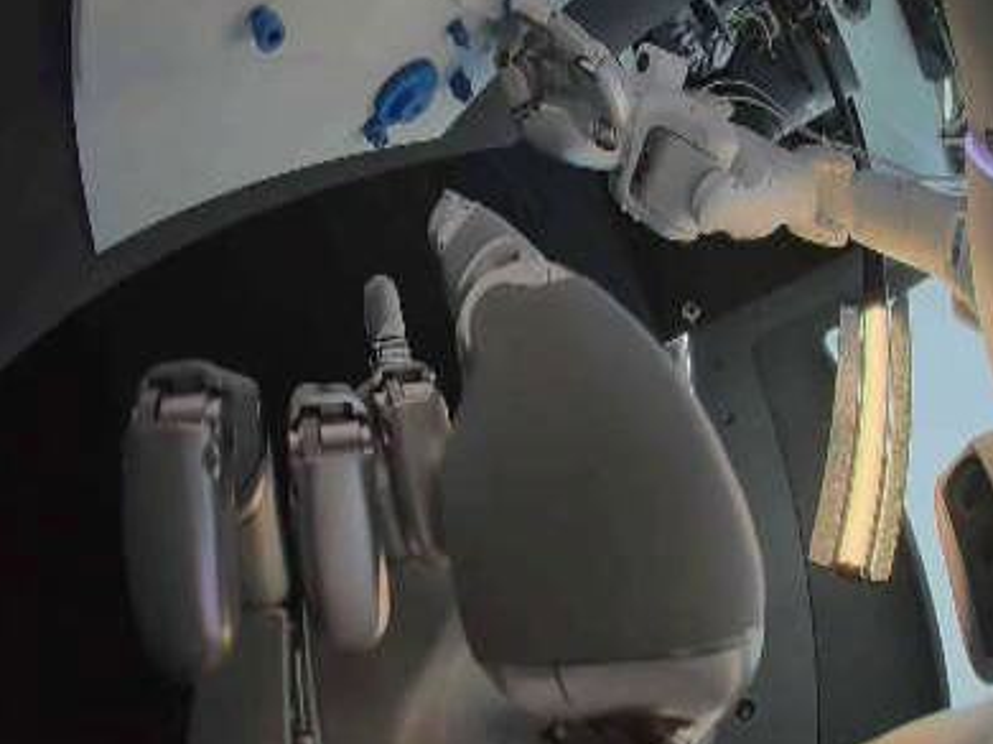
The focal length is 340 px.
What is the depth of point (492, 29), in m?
0.260
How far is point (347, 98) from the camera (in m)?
0.225
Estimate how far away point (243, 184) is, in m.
0.214
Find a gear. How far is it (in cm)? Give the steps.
Pixel: (403, 93)
Edges: (364, 137), (434, 67)
Apparent size = √((434 - 364)² + (137 - 67)²) = 99 px
Physical size ≈ 8.0 cm
Depth = focal length · physical size / apparent size = 340 · 8.0 / 99 = 27.5 cm
